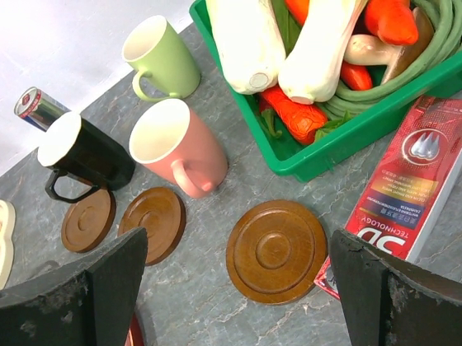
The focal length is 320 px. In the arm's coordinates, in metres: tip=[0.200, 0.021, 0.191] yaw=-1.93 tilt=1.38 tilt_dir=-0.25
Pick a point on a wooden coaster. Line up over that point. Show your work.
Wooden coaster: at (276, 250)
Spot straight below the gripper: (323, 290)
Gap right in the image ≈ -0.051 m
Gap up in the image ≈ 0.050 m
Image right, in the arm's axes = (cos(yaw), sin(yaw)) = (cos(-1.93), sin(-1.93)) = (-0.352, -0.936)
Image up, in the arm's axes = (-sin(yaw), cos(yaw)) = (0.936, -0.352)
Move = gap right × image right + gap up × image up = -0.051 × (-0.352, -0.936) + 0.050 × (0.936, -0.352) = (0.065, 0.030) m
New position = tip + move = (0.200, 0.021) + (0.065, 0.030) = (0.265, 0.051) m
Length of the move = √(0.065² + 0.030²) = 0.072 m
Lined up already (within 0.02 m)? 0.072 ≥ 0.02, so no
